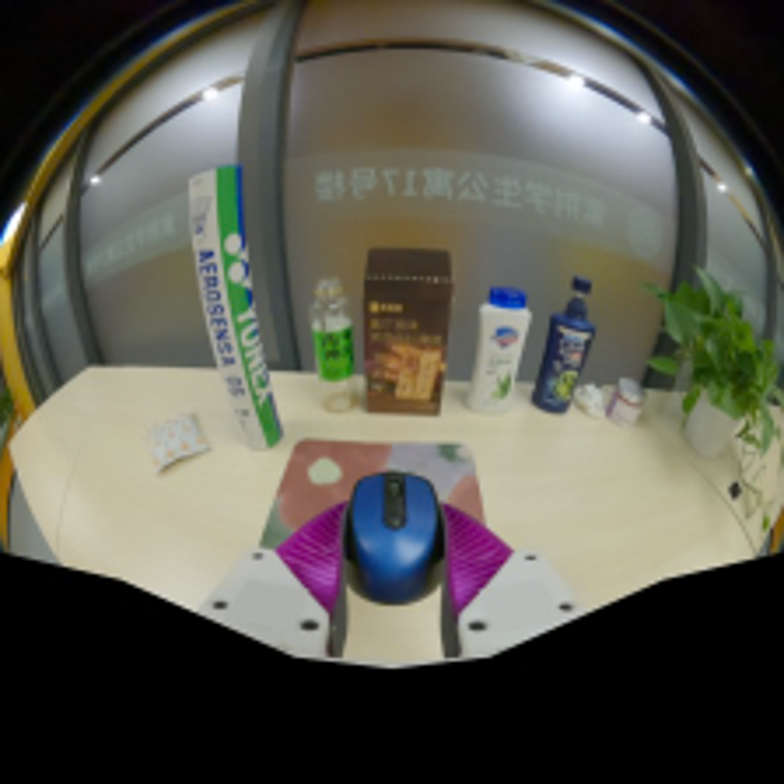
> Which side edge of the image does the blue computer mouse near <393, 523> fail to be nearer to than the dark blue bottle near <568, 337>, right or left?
right
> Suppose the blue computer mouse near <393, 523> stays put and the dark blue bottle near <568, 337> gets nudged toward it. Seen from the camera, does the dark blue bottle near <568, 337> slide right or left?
left
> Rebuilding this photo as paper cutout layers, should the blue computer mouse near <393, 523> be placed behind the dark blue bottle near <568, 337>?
no
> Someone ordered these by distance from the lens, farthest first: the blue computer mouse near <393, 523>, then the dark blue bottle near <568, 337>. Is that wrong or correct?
wrong
